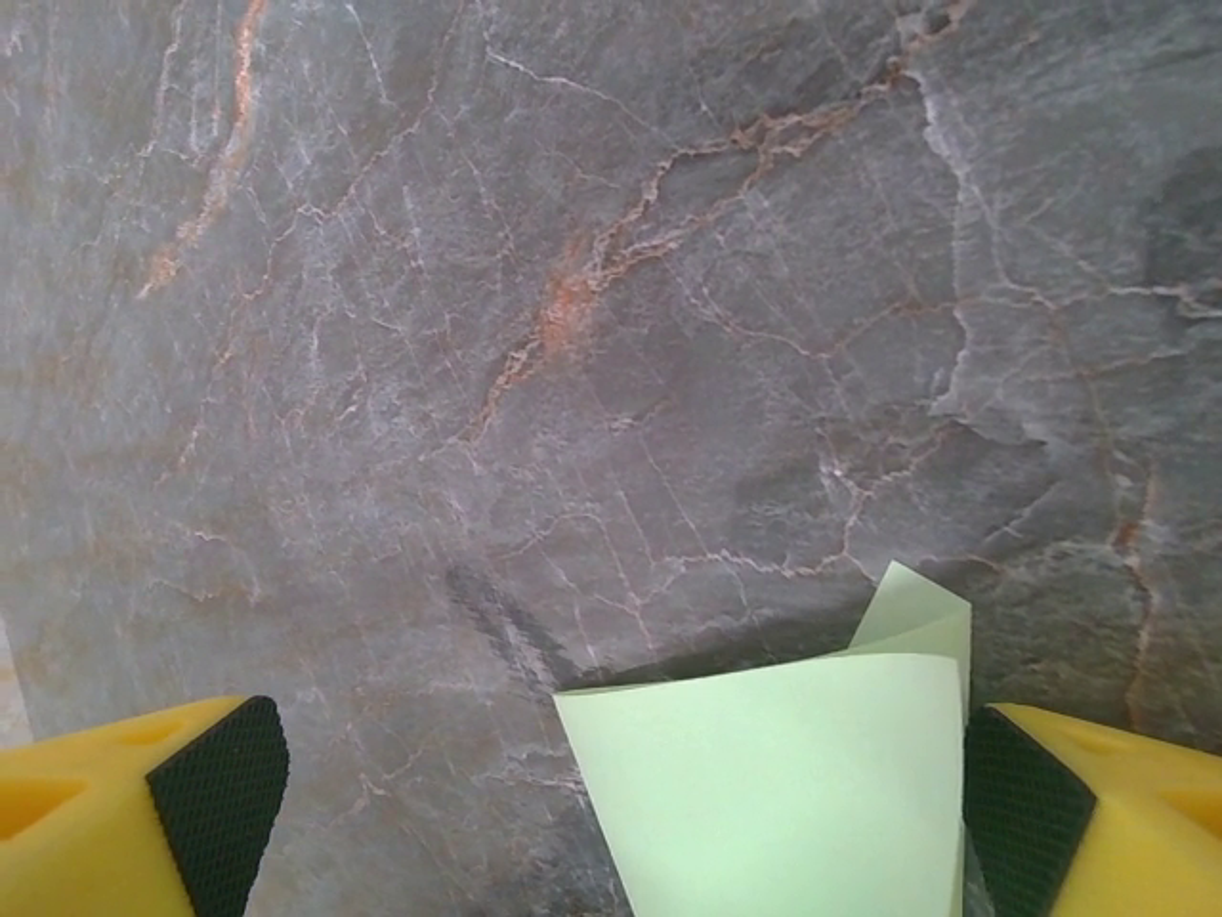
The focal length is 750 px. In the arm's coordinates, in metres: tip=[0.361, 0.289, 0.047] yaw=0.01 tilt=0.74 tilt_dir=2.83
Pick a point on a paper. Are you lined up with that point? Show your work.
Paper: at (778, 791)
Going straight down, the gripper lands at: (743, 648)
Gap right in the picture ≈ 0.010 m
Gap up in the picture ≈ -0.018 m
Picture right, in the arm's axes = (cos(yaw), sin(yaw)) = (cos(0.01), sin(0.01)) = (1.000, 0.010)
Picture up, in the arm's axes = (-sin(yaw), cos(yaw)) = (-0.010, 1.000)
Move = gap right × picture right + gap up × picture up = 0.010 × (1.000, 0.010) + (-0.018) × (-0.010, 1.000) = (0.010, -0.018) m
New position = tip + move = (0.361, 0.289) + (0.010, -0.018) = (0.371, 0.271) m
Length of the move = √(0.010² + (-0.018)²) = 0.021 m
Lined up (within 0.02 m)? 0.021 ≥ 0.02, so no
